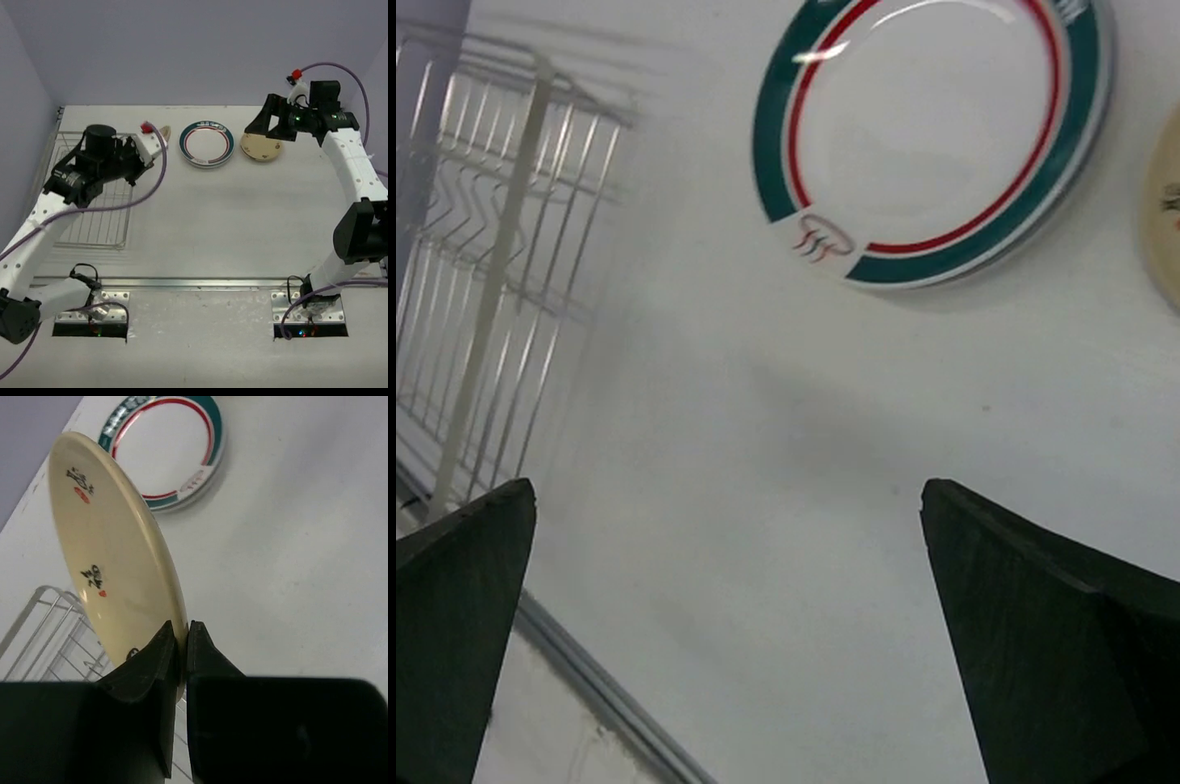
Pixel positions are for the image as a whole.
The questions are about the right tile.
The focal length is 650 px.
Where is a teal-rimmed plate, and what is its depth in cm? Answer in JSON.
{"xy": [931, 133], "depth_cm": 36.5}
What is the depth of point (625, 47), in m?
0.543
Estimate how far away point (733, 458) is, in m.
0.470
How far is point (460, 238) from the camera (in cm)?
69.1
